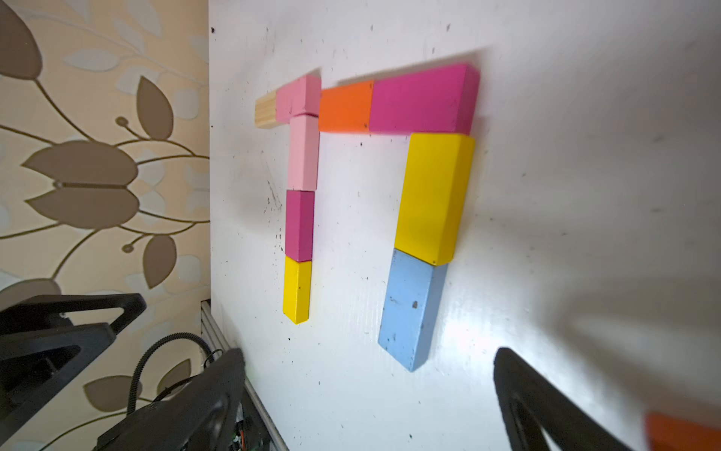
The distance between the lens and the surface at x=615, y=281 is 4 inches.
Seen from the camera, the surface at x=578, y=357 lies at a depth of 4 inches.
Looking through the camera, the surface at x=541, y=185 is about 4 inches away.
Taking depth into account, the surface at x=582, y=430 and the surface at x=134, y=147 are 28 inches apart.
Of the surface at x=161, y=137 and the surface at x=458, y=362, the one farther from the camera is the surface at x=161, y=137.
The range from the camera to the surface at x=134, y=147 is 20 inches.
